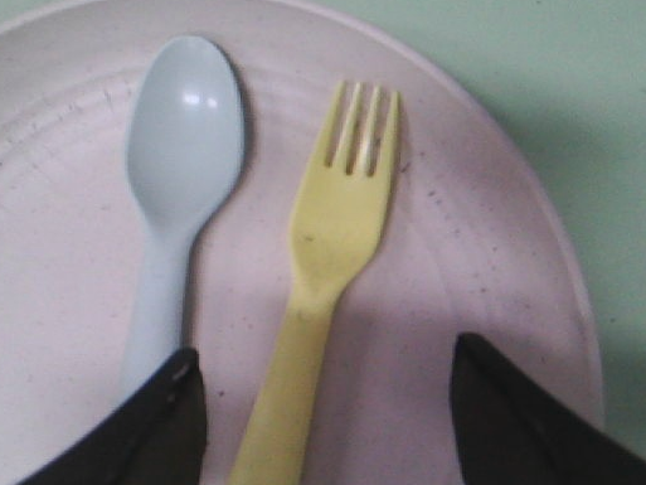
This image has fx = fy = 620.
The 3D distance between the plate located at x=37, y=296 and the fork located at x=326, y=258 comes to 0.082 meters.
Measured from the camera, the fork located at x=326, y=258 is 0.169 meters away.
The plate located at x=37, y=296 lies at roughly 0.175 meters from the camera.
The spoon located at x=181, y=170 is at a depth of 0.180 meters.
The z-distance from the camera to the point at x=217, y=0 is 0.170 meters.
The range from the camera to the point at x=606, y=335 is 0.176 meters.
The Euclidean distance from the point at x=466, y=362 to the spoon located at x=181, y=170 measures 0.108 meters.
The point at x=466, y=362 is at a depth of 0.103 meters.
